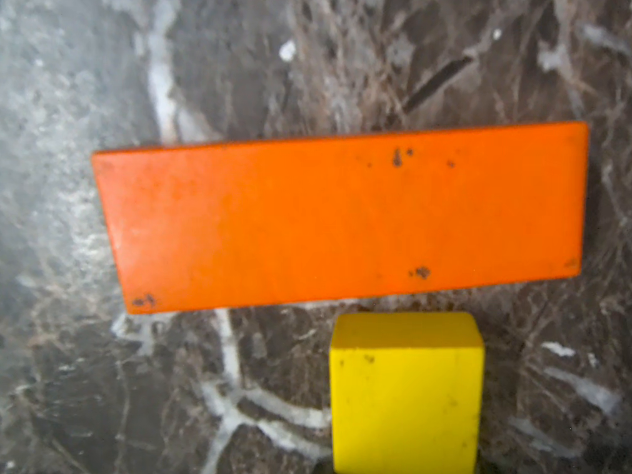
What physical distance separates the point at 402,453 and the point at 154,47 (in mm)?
89

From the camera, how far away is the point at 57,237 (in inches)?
3.98

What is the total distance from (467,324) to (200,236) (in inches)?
2.13

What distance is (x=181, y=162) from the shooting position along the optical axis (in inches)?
3.10

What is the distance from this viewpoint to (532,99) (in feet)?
0.268

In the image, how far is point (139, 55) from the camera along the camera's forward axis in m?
0.089

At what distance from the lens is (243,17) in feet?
0.279

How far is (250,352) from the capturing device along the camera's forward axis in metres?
0.103

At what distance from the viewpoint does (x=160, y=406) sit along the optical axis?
10.9cm

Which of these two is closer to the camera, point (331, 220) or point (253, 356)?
point (331, 220)

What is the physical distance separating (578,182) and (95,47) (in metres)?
0.095

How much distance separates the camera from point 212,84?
0.089 meters

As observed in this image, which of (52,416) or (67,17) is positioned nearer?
(67,17)

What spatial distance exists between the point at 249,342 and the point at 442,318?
0.149 ft

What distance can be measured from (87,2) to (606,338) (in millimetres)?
130

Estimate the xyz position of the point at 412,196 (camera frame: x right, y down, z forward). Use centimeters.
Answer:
(1.8, -0.7, 7.5)

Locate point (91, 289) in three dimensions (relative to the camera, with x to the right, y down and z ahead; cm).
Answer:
(-4.7, 1.1, 10.3)

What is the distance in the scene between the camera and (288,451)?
11.0 centimetres

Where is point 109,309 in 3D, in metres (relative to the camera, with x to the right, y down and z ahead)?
(-0.044, 0.015, 0.104)

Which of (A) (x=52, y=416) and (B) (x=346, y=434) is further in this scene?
(A) (x=52, y=416)

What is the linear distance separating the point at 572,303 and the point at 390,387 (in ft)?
0.165
